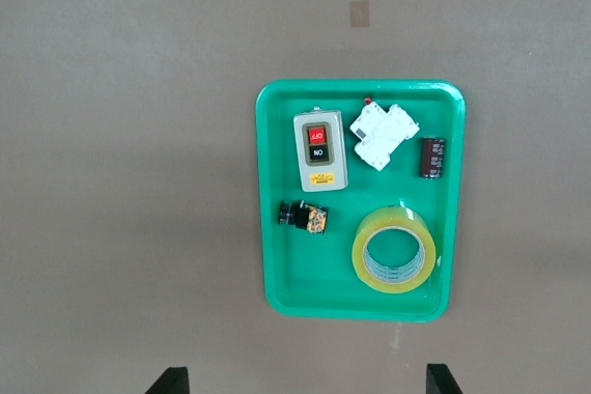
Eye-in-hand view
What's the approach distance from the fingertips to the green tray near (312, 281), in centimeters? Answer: 43.9 cm
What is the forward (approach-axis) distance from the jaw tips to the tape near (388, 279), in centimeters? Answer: 38.4 cm
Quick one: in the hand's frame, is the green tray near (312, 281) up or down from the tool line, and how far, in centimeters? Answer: 6.7 cm down
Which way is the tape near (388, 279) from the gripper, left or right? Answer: Right
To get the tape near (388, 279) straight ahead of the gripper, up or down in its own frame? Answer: Down
